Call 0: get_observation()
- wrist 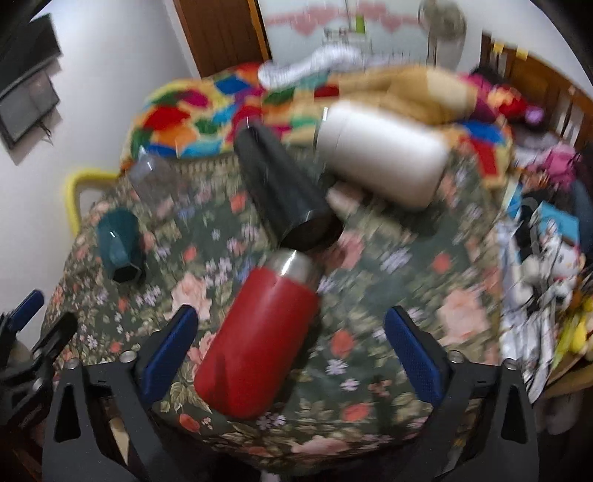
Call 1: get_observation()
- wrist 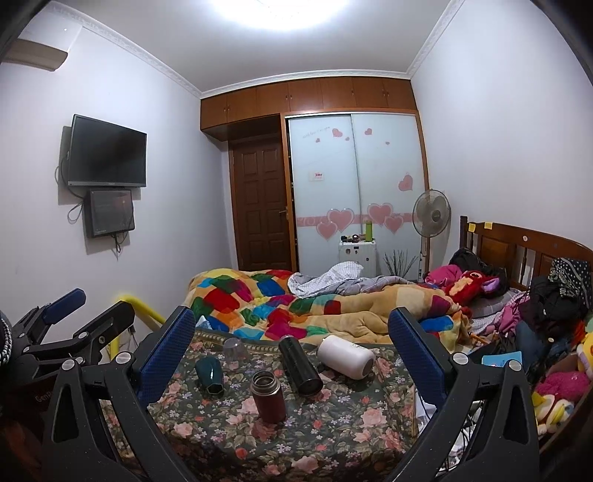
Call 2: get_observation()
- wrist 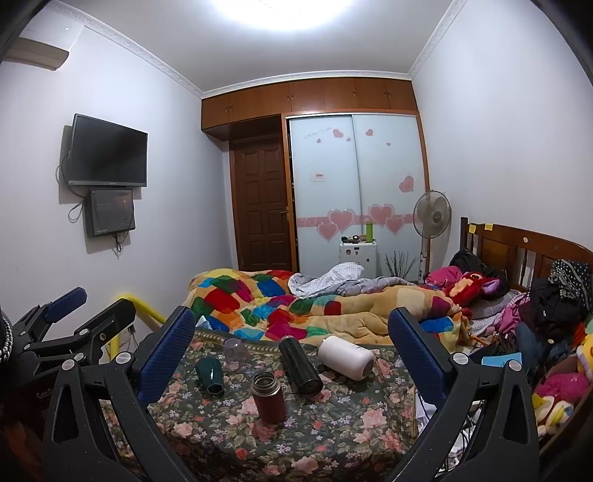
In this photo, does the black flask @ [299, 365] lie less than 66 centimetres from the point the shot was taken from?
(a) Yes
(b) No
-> a
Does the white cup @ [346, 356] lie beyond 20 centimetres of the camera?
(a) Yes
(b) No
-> a
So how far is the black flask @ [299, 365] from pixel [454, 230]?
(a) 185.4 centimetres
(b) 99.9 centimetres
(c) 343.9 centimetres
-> a
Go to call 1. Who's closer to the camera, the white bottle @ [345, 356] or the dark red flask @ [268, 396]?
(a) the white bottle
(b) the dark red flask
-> b
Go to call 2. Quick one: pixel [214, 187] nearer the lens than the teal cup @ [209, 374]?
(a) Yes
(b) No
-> b
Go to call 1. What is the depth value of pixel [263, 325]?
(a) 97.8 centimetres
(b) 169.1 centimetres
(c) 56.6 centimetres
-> a
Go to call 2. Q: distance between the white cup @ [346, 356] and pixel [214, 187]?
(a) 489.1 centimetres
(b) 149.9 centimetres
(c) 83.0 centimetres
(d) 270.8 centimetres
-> d
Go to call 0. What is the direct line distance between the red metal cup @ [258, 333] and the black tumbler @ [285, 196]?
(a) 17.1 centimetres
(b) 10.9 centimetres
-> b
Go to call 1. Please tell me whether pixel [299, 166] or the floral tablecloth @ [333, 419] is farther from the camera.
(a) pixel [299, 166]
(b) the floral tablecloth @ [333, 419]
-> a
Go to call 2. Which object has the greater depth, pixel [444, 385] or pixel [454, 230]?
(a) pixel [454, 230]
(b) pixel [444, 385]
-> a
